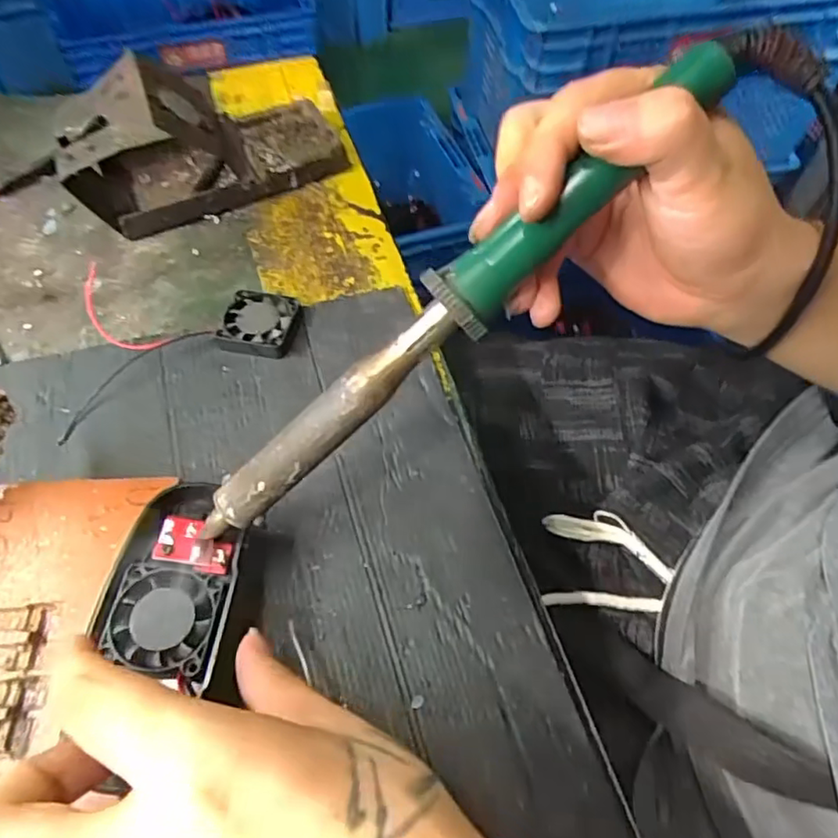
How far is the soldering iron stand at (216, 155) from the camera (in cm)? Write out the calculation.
Opposite edges: (64, 189), (315, 105)
Physical span: about 17.5 cm
Span in pixels = sqrt((315 - 64)^2 + (189 - 105)^2) = 265 px
Focal length: about 610 px
Distance from the camera = focal length * physical span / span in pixels = 610 * 17.5 / 265 = 40.3 cm
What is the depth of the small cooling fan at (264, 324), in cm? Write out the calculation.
Opposite edges: (223, 315), (298, 329)
Physical span: about 4.5 cm
Span in pixels = sqrt((298 - 223)^2 + (329 - 315)^2) = 76 px
Distance from the camera = focal length * physical span / span in pixels = 610 * 4.5 / 76 = 36.1 cm
